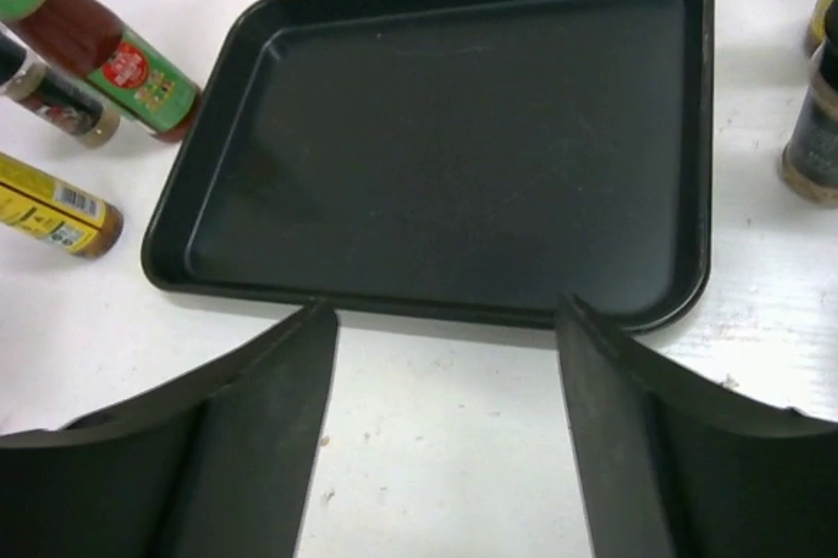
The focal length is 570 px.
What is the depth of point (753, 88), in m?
0.301
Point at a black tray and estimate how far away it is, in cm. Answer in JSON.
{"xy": [476, 142], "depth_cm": 34.3}
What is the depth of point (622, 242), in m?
0.289
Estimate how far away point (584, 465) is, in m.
0.119
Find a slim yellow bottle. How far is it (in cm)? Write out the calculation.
Location: (39, 204)
Endpoints: (40, 238), (65, 183)
Span in pixels = √((65 − 40)² + (238 − 183)²) = 60 px
Real span ≈ 4.0 cm
Depth = focal length × real span / span in pixels = 570 × 4.0 / 60 = 38.0 cm
